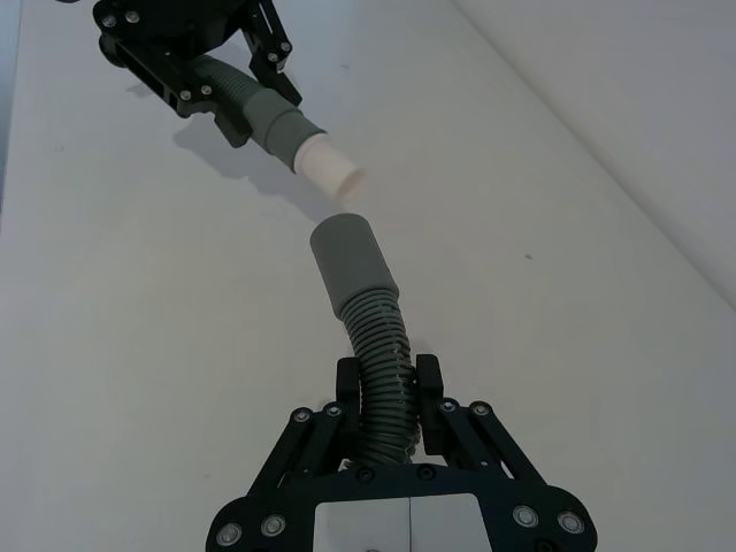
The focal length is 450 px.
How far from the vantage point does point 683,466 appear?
0.869 ft

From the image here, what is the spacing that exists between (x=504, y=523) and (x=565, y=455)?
180 millimetres

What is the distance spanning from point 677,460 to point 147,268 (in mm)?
338

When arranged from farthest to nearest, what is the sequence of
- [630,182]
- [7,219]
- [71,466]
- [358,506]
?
[630,182], [7,219], [71,466], [358,506]

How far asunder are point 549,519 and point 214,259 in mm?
236

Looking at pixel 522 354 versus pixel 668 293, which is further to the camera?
pixel 668 293

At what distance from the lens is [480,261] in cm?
31.6

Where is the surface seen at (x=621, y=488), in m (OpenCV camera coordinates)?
(0.141, 0.119, 0.251)

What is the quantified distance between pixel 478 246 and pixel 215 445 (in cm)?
21.2

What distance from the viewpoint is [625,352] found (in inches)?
11.76

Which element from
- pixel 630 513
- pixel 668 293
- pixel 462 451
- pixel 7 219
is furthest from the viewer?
pixel 668 293

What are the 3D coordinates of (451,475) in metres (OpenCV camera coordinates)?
(0.020, 0.050, 0.112)

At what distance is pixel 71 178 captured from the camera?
301 millimetres

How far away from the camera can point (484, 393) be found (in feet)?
0.868

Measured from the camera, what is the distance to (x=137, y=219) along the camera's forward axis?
0.955 ft

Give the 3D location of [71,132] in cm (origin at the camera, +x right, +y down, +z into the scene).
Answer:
(-21.6, -10.4, 32.3)

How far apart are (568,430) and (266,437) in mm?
172

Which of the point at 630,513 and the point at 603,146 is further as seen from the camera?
the point at 603,146

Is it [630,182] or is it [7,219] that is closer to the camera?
[7,219]

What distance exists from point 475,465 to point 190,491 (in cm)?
15.0

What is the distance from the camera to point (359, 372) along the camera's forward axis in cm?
16.0

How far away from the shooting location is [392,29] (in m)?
0.456

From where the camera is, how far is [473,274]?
1.015 feet
